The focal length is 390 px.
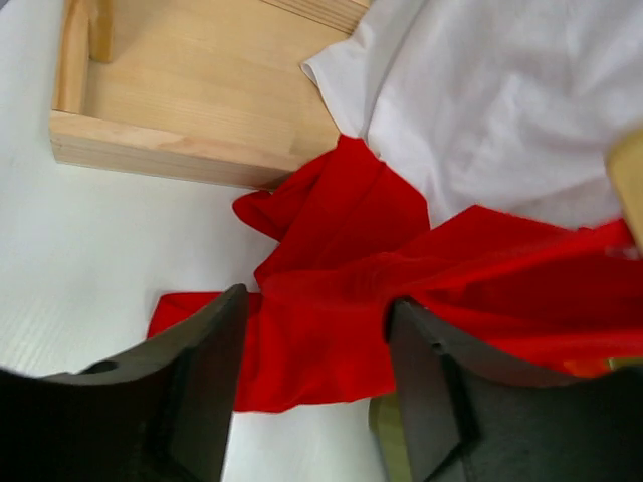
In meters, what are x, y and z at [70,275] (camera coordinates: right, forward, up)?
(-0.186, 0.287, -0.023)

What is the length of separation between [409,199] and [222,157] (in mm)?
171

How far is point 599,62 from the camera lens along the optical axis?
34.7 cm

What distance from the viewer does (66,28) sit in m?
0.277

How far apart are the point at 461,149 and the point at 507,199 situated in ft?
0.236

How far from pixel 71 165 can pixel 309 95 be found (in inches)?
9.66

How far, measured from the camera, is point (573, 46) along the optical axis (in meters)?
0.350

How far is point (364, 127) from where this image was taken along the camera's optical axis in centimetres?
45.1

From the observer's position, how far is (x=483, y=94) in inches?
15.92

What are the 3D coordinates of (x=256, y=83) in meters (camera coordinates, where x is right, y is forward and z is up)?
(-0.068, 0.401, 0.165)

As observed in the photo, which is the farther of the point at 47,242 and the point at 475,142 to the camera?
the point at 475,142

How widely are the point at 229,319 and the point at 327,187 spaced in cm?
23.4

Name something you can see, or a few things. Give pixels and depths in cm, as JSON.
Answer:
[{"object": "red shirt", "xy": [367, 206], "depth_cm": 34.8}]

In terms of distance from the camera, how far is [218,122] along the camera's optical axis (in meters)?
0.370

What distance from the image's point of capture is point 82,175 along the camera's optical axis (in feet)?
1.003

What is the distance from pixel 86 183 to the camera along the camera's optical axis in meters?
0.306

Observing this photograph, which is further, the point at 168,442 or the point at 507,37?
the point at 507,37
